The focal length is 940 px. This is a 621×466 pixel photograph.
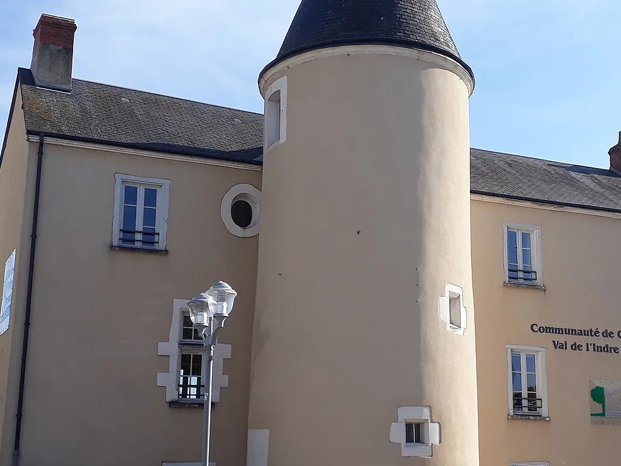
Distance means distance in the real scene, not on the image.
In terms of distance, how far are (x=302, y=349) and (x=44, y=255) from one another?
5.26 meters

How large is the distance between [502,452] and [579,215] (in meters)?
6.19

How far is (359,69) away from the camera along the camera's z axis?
17.8 metres

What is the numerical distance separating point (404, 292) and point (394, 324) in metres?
0.63

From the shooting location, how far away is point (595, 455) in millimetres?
21111

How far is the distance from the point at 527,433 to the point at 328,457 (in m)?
6.25

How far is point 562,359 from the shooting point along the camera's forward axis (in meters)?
21.5

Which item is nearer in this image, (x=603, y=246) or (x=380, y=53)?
(x=380, y=53)

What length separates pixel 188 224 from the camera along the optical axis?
1932 centimetres

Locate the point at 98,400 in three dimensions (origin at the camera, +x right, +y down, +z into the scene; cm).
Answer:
(-397, 315, 1777)

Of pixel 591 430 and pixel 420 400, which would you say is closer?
pixel 420 400

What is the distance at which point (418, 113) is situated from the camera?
17.8m

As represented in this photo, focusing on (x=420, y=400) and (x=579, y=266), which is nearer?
(x=420, y=400)

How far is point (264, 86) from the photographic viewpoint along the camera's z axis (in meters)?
19.7

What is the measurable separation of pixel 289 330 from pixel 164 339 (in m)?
2.76

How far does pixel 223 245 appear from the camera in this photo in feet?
64.3

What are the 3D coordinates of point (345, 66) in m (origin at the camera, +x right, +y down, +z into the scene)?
(0.67, -3.15, 17.89)

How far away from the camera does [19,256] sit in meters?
18.0

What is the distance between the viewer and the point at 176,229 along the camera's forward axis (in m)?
19.2

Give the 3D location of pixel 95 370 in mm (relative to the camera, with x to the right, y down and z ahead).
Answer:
(-4064, 2604, 17883)

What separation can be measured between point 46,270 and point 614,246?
528 inches
